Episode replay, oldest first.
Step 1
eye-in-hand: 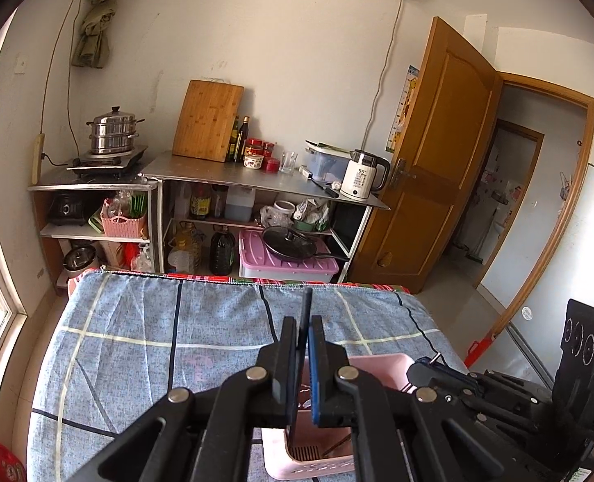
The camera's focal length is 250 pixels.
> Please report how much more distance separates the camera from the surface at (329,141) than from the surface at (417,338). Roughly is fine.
1.02 metres.
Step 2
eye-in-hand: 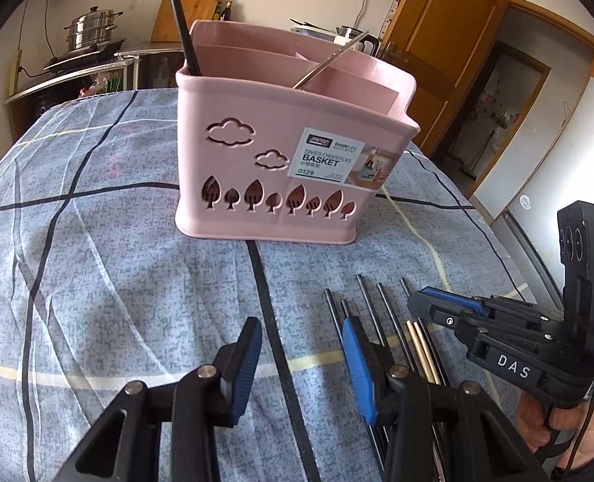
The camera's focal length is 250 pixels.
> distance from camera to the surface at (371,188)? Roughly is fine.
0.17 metres.
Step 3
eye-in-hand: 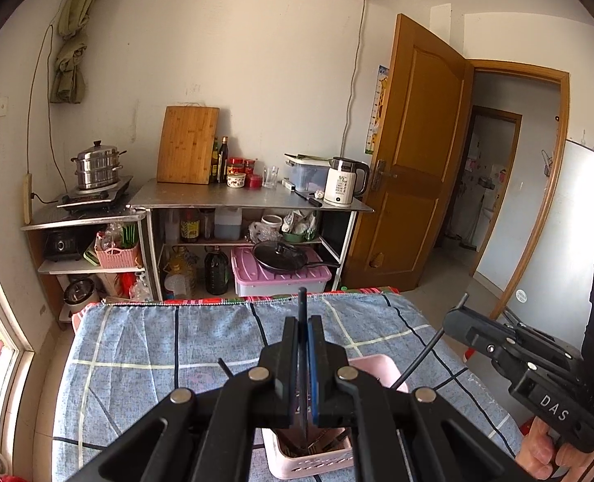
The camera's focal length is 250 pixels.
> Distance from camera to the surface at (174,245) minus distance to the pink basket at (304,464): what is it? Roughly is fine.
1.20 metres.
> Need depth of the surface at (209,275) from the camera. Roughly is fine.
1.53 metres.
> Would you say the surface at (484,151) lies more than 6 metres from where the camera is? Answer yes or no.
No.
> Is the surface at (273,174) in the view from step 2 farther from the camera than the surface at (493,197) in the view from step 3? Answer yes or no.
No.
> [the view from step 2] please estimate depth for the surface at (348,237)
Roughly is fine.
0.21 metres.
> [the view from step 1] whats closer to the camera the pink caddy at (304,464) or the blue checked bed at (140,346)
The pink caddy.
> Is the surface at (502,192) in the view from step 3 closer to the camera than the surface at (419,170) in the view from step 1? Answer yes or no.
No.
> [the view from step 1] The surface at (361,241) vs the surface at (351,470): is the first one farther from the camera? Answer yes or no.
Yes.
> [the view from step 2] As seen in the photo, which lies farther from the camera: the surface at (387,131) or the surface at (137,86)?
The surface at (137,86).
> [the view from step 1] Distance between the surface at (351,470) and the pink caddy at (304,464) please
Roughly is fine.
0.14 metres.
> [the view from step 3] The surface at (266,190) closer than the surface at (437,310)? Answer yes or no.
Yes.
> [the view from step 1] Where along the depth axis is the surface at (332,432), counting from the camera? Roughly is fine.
0.24 metres.
